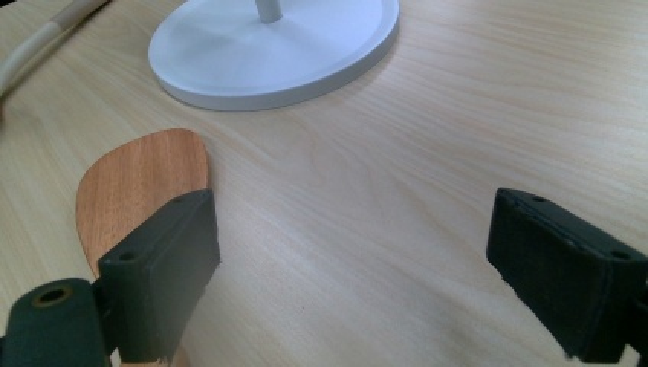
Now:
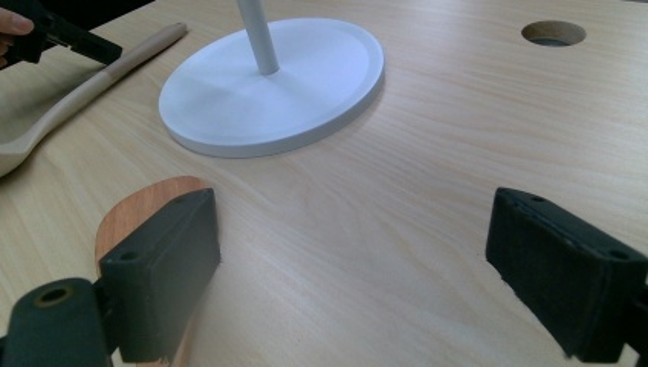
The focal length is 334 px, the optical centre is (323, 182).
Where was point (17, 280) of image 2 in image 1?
out of view
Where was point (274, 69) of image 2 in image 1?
[276, 17]
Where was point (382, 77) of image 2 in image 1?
[397, 27]
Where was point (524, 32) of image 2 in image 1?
out of view
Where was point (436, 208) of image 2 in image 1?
[457, 168]
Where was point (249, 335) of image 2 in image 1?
[248, 301]
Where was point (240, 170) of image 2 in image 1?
[238, 124]
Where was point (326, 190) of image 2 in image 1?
[334, 146]
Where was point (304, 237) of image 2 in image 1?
[310, 197]
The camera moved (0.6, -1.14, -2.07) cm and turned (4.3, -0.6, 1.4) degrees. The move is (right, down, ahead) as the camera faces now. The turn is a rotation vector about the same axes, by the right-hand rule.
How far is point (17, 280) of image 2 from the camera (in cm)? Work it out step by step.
Match in image 1: out of view, so can't triangulate
Depth by eye ≈ 20.5 cm
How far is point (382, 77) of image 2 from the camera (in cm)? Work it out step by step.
Match in image 1: (397, 27)
Lens distortion: small
With the camera's turn undone = (397, 27) rotated by (-4.3, 0.6, -1.4) degrees = (395, 54)
Parallax in y = 54 - 77 = -23 px
Pixels from centre = 54 - 182 = -128 px
Depth = (focal length × move down - pixels from centre × move ahead) / parallax = (334 × (-1.14) - (-128) × (-2.07)) / (-23) = (-380.76 - 264.96) / (-23) = -645.72 / (-23) = 28.1 cm
